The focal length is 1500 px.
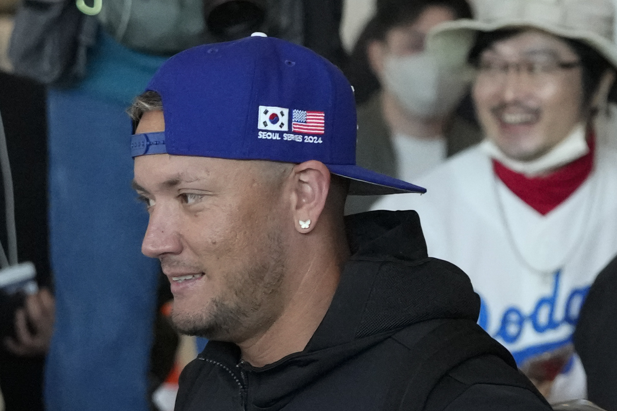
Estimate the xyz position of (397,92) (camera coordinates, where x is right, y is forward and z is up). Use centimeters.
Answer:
(27, 455, 34)

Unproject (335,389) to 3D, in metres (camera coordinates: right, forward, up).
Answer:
(0.04, 2.13, -0.26)

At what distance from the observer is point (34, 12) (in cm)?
472

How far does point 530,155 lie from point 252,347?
206 cm

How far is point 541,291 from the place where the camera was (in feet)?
13.9

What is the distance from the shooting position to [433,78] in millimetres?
4433

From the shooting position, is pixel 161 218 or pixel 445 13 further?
pixel 445 13

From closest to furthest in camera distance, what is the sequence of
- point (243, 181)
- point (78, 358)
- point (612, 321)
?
point (243, 181), point (612, 321), point (78, 358)

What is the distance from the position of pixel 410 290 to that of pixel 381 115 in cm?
247

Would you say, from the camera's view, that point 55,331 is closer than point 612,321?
No

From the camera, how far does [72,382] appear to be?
4.86 m

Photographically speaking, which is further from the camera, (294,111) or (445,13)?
(445,13)

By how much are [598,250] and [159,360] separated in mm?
1508

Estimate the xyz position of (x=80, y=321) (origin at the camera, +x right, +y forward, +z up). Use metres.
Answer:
(-0.74, 4.87, -0.38)

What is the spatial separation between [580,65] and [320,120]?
2006 millimetres

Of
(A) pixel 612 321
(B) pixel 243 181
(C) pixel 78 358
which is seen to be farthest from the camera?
(C) pixel 78 358

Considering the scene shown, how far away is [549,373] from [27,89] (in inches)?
74.5

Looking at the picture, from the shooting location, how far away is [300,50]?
2.38m

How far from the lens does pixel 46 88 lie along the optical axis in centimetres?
483

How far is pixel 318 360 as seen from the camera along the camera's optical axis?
6.94ft

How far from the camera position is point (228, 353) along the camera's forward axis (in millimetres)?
2463

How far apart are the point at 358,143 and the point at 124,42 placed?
81 cm

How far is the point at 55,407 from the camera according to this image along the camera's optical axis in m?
4.87
